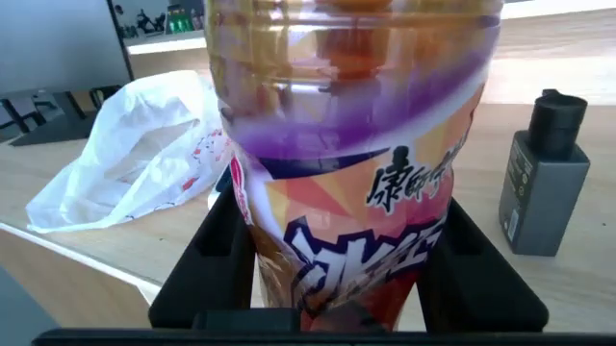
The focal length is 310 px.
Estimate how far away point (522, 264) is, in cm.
27.9
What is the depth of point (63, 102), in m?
0.879
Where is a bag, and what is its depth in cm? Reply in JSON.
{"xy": [135, 164], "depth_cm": 59.1}
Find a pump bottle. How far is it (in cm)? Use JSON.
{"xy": [544, 183], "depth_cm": 24.9}
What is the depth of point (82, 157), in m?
0.525
